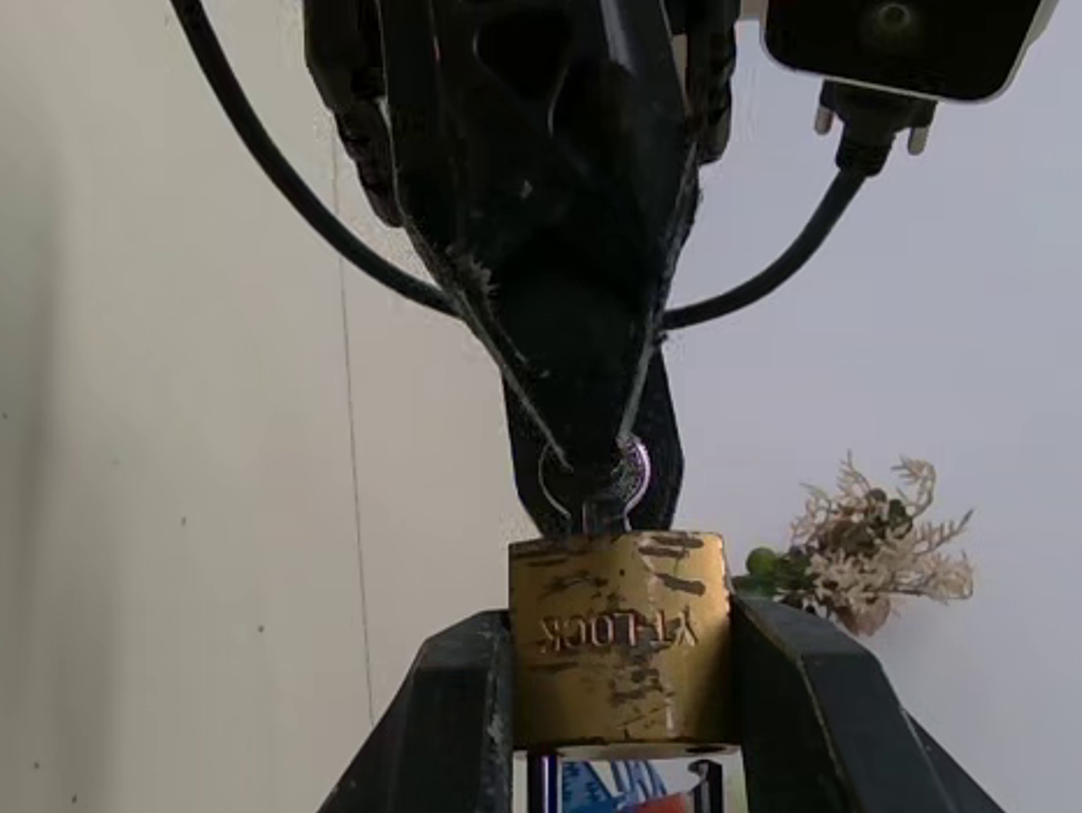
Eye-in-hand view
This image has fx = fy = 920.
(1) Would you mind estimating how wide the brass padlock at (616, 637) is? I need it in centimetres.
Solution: Approx. 2.2 centimetres
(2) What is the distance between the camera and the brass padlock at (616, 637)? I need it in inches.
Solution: Approx. 3.7 inches
